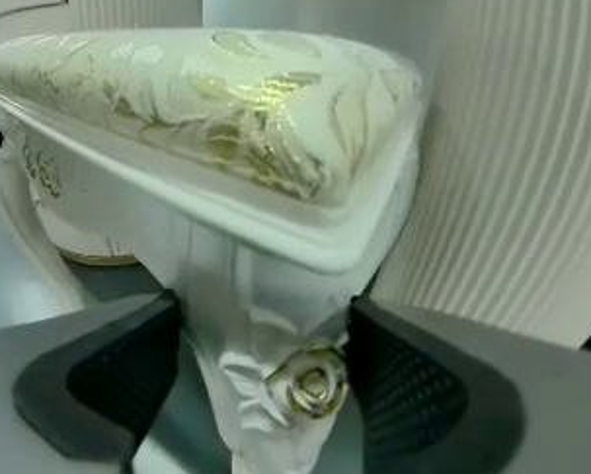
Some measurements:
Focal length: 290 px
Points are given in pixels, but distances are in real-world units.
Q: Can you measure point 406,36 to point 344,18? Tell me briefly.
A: About 12.9 centimetres.
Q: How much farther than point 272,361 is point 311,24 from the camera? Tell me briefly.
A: 40.4 centimetres farther.
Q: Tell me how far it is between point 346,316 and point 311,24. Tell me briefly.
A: I get 60.4 centimetres.
